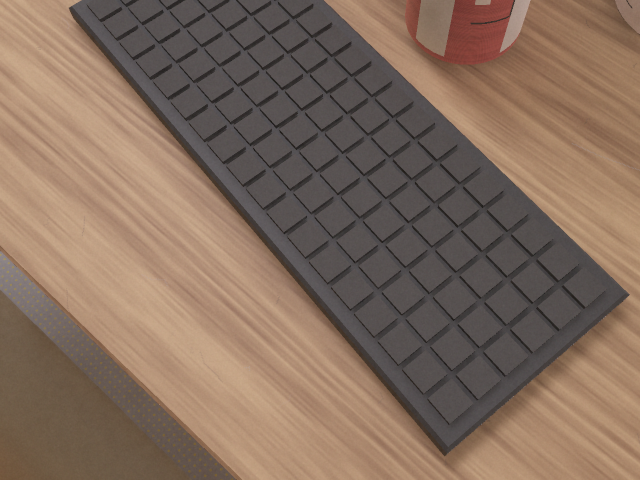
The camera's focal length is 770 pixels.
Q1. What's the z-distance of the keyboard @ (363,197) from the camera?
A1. 0.425m.

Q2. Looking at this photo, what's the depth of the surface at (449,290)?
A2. 0.402m.

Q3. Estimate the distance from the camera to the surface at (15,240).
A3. 0.438m.

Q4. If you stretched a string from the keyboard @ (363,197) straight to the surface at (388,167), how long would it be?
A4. 0.024m.

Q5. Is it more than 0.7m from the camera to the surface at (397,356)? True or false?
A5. False.

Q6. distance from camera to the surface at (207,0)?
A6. 0.485m.

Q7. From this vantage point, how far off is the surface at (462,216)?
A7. 0.419m.

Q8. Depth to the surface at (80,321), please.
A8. 0.417m.

